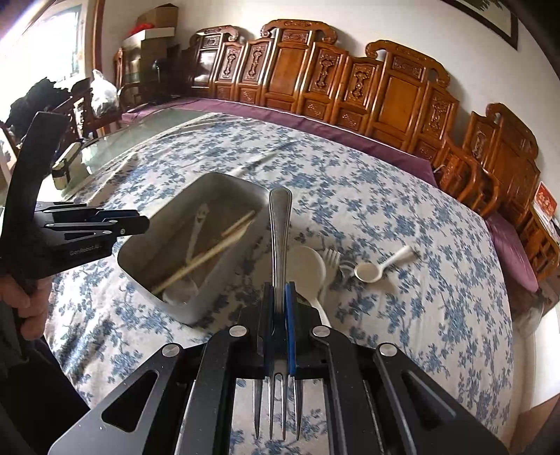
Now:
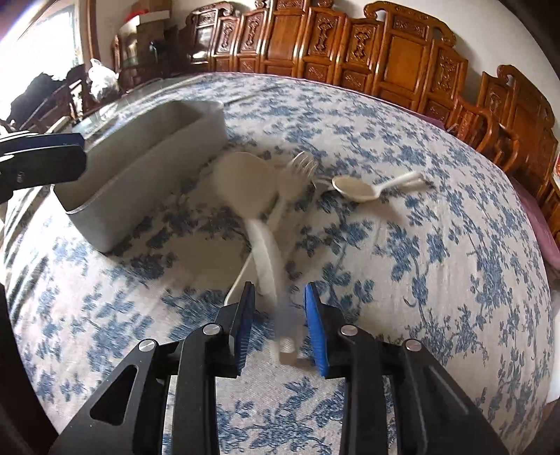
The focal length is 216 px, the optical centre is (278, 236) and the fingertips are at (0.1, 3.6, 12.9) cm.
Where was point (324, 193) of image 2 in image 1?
[348, 278]
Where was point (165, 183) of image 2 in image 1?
[231, 267]
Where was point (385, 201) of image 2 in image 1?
[385, 276]
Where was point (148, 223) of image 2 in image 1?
[225, 300]
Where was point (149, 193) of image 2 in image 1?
[224, 278]
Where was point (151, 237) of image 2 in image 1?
[230, 312]
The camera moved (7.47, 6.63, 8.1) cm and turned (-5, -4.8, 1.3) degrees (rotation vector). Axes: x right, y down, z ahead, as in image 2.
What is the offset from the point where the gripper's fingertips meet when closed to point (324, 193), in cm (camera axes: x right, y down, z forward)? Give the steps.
In image 1: (348, 278)
Lens distortion: small
Without the rotation = (348, 278) rotated by (5, 4.8, -1.3) degrees = (368, 258)
Disparity in y = 258 - 193 = 65 px
Pixels from centre = 258 - 236 = 22 px
Depth = (focal length * move down - pixels from centre * move ahead) / disparity = (216 * 6.63 - 22 * 8.1) / 65 = (1432.08 - 178.2) / 65 = 1253.88 / 65 = 19.3 cm
Right of the camera = (x - centre x) * depth / focal length = (324 - 278) * 19.3 / 216 = 4.1 cm
Down from the camera = (y - centre y) * depth / focal length = (193 - 236) * 19.3 / 216 = -3.8 cm
Offset = (right, down, depth) - fingertips = (4.1, -3.8, 19.3) - (0.1, 3.6, 12.9) = (4.0, -7.4, 6.4) cm
Would closing now pinch that exact spot? no
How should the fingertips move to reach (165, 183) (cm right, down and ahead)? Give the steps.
In image 1: (231, 267)
Lens distortion: too large to triangulate
Depth by eye ≈ 17.9 cm
Right of the camera ≈ -10.7 cm
Down from the camera ≈ -4.9 cm
Offset = (right, down, depth) - fingertips = (-10.7, -4.9, 17.9) - (0.1, 3.6, 12.9) = (-10.8, -8.5, 5.0) cm
Would closing now pinch that exact spot? no
